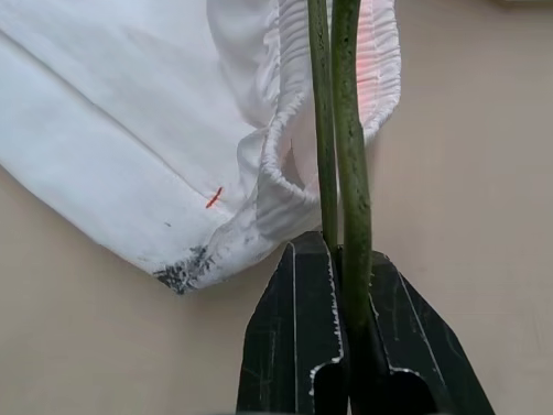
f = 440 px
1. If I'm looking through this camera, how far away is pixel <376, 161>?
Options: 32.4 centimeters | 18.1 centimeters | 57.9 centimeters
18.1 centimeters
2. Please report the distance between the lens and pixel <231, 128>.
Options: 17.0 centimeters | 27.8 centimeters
17.0 centimeters
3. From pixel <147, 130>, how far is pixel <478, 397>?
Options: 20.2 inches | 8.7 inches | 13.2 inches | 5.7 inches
5.7 inches
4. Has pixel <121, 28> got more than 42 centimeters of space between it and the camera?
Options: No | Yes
No
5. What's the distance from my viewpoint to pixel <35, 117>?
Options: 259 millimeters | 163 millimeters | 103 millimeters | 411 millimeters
163 millimeters
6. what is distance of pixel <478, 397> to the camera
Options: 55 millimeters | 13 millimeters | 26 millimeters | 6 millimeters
55 millimeters
